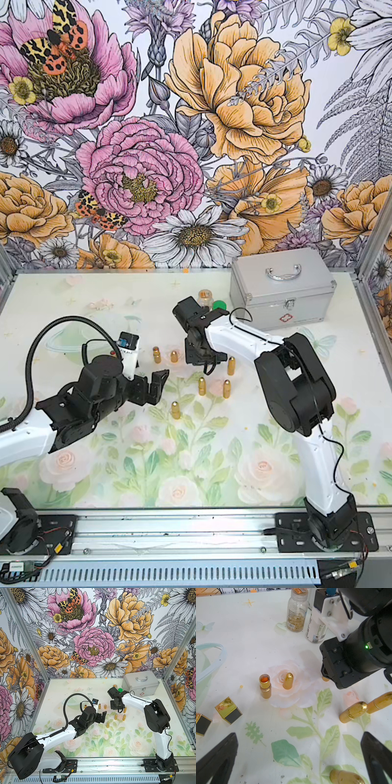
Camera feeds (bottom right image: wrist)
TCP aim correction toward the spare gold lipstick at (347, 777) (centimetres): right 5.6, then down 9.1
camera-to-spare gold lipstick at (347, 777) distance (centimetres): 15.4
